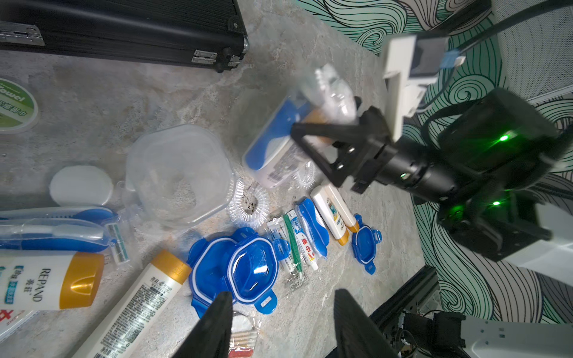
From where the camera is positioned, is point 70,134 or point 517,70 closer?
point 70,134

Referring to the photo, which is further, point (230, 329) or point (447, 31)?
point (447, 31)

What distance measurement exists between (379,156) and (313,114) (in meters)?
0.076

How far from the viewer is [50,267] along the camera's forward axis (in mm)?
155

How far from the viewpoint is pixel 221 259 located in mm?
277

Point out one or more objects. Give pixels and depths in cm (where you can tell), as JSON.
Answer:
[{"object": "toothpaste tube", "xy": [307, 249], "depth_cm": 35.6}, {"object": "empty clear tub", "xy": [177, 173]}, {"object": "blue lids", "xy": [235, 266], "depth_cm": 27.7}]

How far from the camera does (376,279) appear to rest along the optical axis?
0.486 meters

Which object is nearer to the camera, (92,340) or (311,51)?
(92,340)

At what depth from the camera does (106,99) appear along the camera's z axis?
232 mm

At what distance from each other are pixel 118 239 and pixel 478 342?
0.592 m

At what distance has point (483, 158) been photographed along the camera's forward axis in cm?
18.3

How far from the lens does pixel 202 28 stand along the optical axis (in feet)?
0.827

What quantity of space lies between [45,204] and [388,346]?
11.29 inches

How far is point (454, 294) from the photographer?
67.7cm

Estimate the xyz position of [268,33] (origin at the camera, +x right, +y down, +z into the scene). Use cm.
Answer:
(-2.8, -28.5, 41.1)

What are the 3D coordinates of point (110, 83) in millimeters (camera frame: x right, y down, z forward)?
(-203, -110, 237)

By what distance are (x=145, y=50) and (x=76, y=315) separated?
0.886 feet

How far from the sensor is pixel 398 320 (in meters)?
0.492
